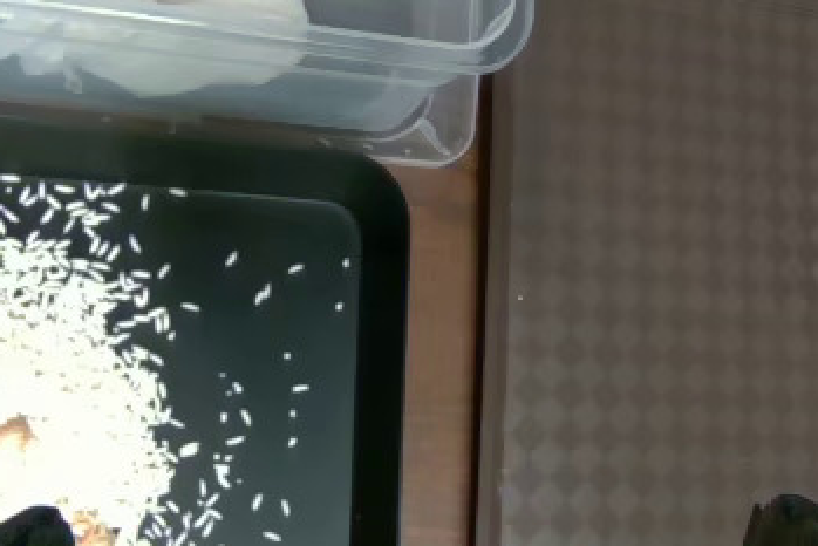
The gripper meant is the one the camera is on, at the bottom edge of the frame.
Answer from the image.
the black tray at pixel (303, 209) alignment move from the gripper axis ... left: 4 centimeters and down: 4 centimeters
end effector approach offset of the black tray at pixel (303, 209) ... 22 centimeters
